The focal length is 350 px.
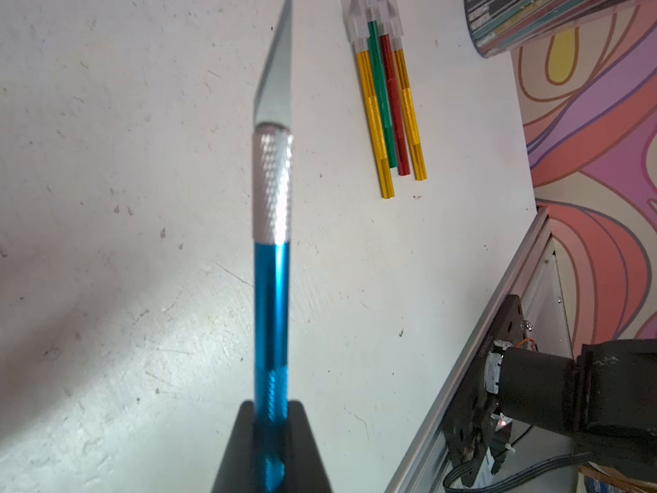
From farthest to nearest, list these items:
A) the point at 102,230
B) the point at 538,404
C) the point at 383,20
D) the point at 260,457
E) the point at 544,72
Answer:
the point at 544,72
the point at 538,404
the point at 383,20
the point at 102,230
the point at 260,457

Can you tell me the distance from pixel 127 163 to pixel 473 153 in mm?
346

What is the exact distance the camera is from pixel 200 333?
15.1 centimetres

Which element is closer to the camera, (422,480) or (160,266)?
(160,266)

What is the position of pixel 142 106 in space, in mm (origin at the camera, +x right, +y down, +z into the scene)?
(-75, -53, 128)

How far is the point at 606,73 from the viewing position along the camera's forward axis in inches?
19.09

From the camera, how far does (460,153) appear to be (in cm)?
36.1

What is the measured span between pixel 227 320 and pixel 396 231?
0.508 ft

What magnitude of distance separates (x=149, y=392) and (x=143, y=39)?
0.440 ft

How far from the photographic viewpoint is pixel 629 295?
1.948 feet

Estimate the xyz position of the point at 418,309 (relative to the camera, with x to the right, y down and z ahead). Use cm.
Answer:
(6.8, 4.5, 29.8)

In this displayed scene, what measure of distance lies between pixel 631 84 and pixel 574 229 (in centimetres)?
19.2

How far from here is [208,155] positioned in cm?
15.2

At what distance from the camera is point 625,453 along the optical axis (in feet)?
0.969

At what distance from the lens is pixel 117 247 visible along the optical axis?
0.402 feet

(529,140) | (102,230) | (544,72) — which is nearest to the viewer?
(102,230)

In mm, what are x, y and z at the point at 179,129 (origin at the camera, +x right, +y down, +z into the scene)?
(-65, -48, 141)

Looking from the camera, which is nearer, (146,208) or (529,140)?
(146,208)

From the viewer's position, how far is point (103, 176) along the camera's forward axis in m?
0.118

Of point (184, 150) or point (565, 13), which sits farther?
point (565, 13)

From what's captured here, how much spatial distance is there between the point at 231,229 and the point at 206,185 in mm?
23

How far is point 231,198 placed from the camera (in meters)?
0.162

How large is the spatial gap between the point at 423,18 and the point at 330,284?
0.237 metres
